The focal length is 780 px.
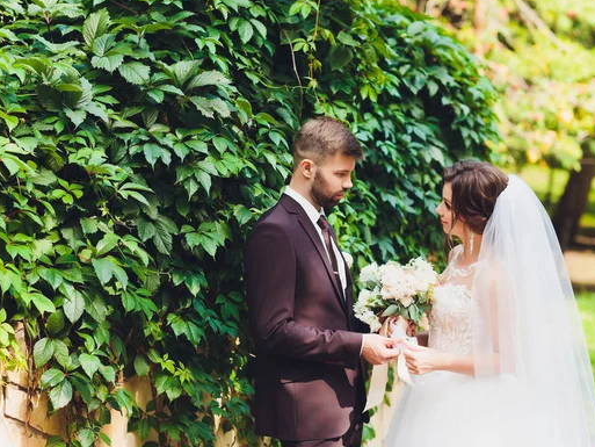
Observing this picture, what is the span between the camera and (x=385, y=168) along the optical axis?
460 cm

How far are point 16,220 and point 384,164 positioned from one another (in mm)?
2340

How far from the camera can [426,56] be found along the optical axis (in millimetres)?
4958

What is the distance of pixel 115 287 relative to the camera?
9.65ft

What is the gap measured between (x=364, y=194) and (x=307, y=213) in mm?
1207

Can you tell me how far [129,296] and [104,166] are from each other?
19.3 inches

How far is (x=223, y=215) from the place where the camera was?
336 centimetres

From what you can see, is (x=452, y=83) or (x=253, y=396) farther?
(x=452, y=83)

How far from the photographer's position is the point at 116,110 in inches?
124

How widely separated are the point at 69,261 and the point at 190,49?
1107 mm

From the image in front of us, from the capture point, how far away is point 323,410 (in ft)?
10.3

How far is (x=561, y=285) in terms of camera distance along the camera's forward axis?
342 centimetres

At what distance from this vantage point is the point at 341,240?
4.09 m

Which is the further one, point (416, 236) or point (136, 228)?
point (416, 236)

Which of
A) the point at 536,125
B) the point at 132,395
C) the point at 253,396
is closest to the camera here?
the point at 132,395

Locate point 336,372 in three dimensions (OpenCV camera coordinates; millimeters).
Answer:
(164, 618, 3240)

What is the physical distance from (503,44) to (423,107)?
5.64 m

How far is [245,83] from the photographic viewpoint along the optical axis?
3.60 m

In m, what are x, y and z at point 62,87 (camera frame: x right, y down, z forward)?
(-0.85, -0.49, 2.84)

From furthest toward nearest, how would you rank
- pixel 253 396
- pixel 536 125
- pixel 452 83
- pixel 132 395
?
pixel 536 125 → pixel 452 83 → pixel 253 396 → pixel 132 395

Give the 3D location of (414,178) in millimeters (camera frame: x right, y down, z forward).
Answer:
(720, -278, 4783)

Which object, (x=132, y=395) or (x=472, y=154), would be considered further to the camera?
(x=472, y=154)

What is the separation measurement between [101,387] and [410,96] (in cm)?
280
